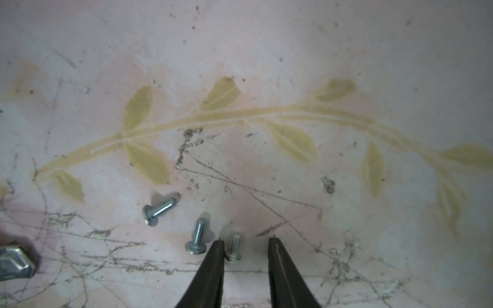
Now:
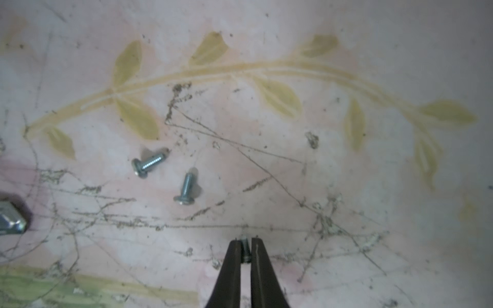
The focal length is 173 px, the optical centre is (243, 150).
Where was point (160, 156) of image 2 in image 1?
[171, 202]
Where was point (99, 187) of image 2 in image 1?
[109, 231]
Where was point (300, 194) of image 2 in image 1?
[315, 239]
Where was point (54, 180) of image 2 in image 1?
[63, 223]
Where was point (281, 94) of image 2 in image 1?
[295, 138]
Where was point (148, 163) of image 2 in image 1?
[159, 210]
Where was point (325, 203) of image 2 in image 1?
[342, 249]
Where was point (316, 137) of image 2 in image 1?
[333, 182]
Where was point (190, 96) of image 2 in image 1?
[202, 141]
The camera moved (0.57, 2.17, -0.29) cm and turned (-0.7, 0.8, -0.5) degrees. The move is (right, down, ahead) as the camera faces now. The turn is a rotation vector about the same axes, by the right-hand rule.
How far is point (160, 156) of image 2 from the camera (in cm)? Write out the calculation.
Match in image 1: (171, 202)
Lens distortion: small
With the camera's turn undone = (171, 202) rotated by (0.7, -0.8, 0.5) degrees = (168, 199)
Disparity in y = 199 - 156 = 43 px
Pixels from centre = 199 - 150 = 49 px
Depth = (focal length · move down - pixels from centre · move ahead) / disparity = (173 · 2.17 - 49 · (-0.29)) / 43 = (375.41 - (-14.21)) / 43 = 389.62 / 43 = 9.1 cm
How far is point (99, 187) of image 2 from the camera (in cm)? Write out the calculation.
Match in image 1: (109, 231)
Lens distortion: small, but non-square pixels can throw off triangulation
Depth ≈ 10.4 cm
